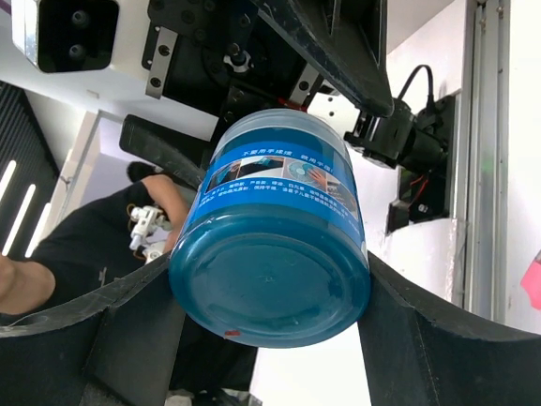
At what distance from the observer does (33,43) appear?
0.177 meters

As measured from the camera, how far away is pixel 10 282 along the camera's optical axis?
0.847 meters

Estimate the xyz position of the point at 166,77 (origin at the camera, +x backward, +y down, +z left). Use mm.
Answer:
(-209, -71, 58)

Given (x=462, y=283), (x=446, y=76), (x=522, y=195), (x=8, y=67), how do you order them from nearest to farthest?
(x=522, y=195) → (x=462, y=283) → (x=446, y=76) → (x=8, y=67)

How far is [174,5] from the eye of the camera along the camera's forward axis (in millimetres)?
180

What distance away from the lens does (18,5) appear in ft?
0.573

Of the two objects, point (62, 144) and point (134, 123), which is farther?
point (62, 144)

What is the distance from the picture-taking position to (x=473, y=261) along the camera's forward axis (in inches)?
17.66

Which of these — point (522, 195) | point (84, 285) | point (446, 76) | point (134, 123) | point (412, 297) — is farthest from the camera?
point (84, 285)

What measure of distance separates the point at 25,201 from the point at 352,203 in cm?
471.0

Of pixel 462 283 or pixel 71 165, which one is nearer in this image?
pixel 462 283

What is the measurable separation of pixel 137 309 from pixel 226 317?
0.040 m

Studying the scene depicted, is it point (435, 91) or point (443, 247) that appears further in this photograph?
point (435, 91)

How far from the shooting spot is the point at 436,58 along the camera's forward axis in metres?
0.617

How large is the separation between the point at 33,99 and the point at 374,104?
168.78 inches

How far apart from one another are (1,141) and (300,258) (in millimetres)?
4254

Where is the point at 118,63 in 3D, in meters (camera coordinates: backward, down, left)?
(-0.210, -0.079, 0.085)

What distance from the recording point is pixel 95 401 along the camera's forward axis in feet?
0.222

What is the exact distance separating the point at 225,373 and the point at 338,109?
0.826 meters

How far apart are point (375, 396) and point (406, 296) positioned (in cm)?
2.4

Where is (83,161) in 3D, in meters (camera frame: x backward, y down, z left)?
(-2.924, -0.323, 1.456)

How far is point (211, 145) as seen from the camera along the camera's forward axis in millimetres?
215

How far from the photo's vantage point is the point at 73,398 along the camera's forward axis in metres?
0.062
